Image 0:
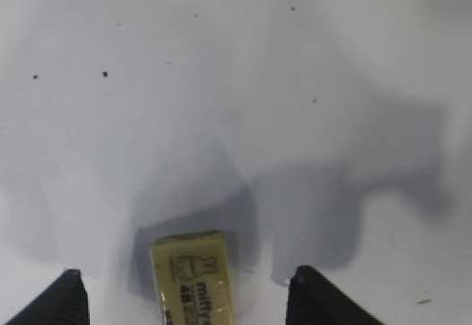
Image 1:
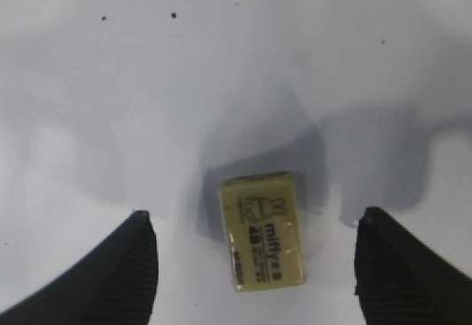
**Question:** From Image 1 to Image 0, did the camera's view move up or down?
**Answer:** Up.

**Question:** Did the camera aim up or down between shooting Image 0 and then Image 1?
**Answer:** Down.

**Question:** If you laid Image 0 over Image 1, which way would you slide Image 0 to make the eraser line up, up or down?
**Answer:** Up.

